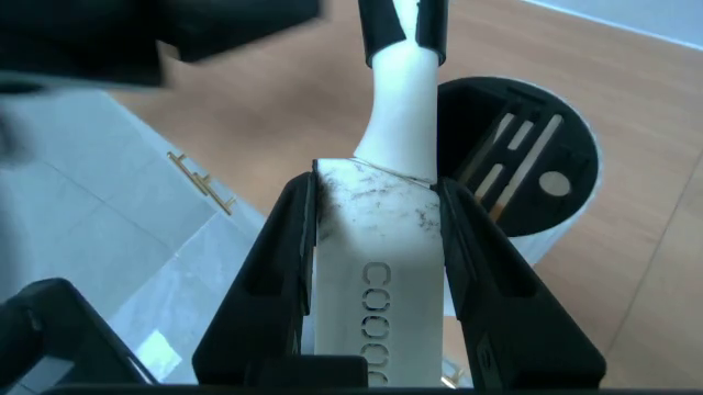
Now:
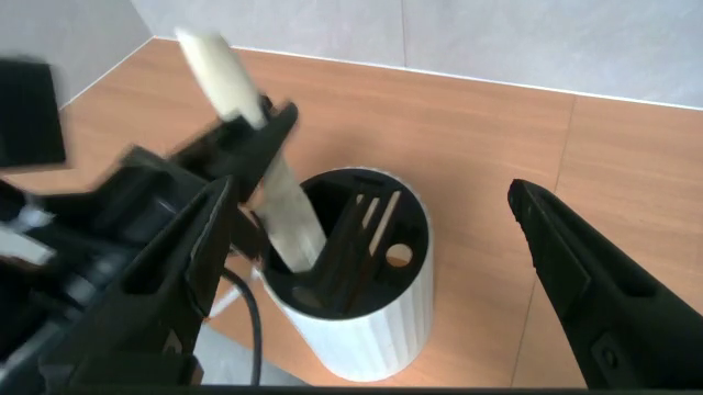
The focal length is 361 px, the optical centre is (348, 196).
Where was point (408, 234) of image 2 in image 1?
[570, 163]
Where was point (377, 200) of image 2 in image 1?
[530, 123]
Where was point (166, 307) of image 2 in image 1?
on the gripper
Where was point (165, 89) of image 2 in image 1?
out of view
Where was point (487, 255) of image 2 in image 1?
[593, 220]
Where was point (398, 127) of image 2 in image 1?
[510, 66]
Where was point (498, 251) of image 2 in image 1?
[607, 220]
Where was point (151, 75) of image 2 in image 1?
out of view
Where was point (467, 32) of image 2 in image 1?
out of view
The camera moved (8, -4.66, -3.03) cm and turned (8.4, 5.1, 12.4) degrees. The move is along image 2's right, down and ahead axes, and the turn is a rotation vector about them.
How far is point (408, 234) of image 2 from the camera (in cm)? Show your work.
In image 1: (570, 163)
Lens distortion: small
With the camera's turn undone = (570, 163) rotated by (-8.4, -5.1, -12.4) degrees = (520, 175)
Disparity in x = 520 − 408 = 112 px
Pixels from centre = 520 − 348 = 172 px
Depth = (focal length × move right − pixels from centre × move ahead) / disparity = (361 × 8 − 172 × (-3.03)) / 112 = (2888 − (-521.16)) / 112 = 3409.16 / 112 = 30.4 cm
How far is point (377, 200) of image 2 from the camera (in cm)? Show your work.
In image 1: (530, 123)
Lens distortion: small
With the camera's turn undone = (530, 123) rotated by (-8.4, -5.1, -12.4) degrees = (475, 147)
Disparity in x = 475 − 377 = 98 px
Pixels from centre = 475 − 348 = 127 px
Depth = (focal length × move right − pixels from centre × move ahead) / disparity = (361 × 8 − 127 × (-3.03)) / 98 = (2888 − (-384.81)) / 98 = 3272.81 / 98 = 33.4 cm
